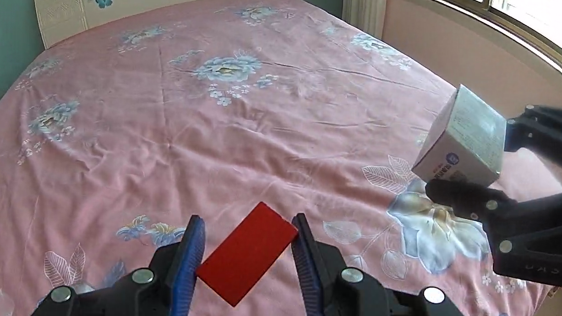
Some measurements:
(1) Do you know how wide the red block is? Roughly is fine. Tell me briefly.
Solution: 19 mm
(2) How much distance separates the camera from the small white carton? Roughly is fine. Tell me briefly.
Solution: Maybe 114 mm.
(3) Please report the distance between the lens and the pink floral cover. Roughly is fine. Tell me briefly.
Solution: It's roughly 685 mm from the lens.
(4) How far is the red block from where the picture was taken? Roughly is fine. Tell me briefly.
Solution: The red block sits about 96 mm away.
